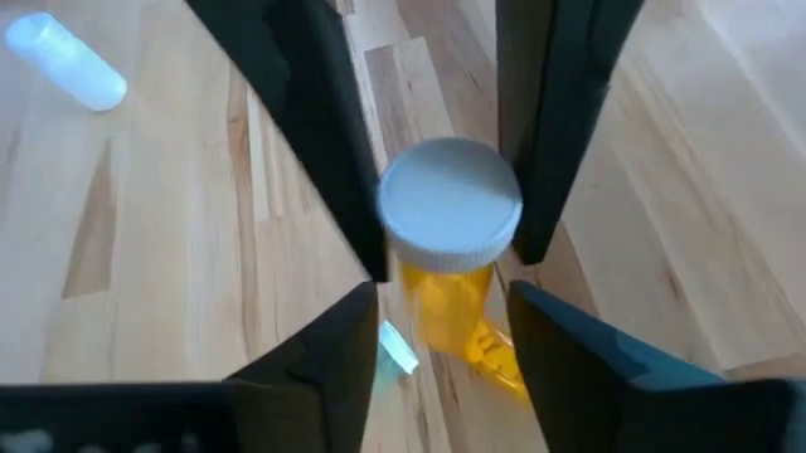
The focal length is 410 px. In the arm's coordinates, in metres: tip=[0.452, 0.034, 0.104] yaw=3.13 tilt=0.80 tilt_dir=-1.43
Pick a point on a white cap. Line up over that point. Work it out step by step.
White cap: pixel (448, 193)
Going straight down, the gripper lands at: (449, 296)
Error right in the image ≈ 0.003 m
Error up in the image ≈ 0.009 m
Image right, in the arm's axes = (cos(yaw), sin(yaw)) = (cos(3.13), sin(3.13)) = (-1.000, 0.012)
Image up, in the arm's axes = (-sin(yaw), cos(yaw)) = (-0.012, -1.000)
Move = error right · image right + error up · image up = 0.003 · (-1.000, 0.012) + 0.009 · (-0.012, -1.000) = (-0.003, -0.009) m
New position = tip + move = (0.452, 0.034) + (-0.003, -0.009) = (0.449, 0.025) m
Distance to move = √((-0.003)² + (-0.009)²) = 0.009 m
Lined up before moving (within 0.02 m)? 0.009 < 0.02, so yes
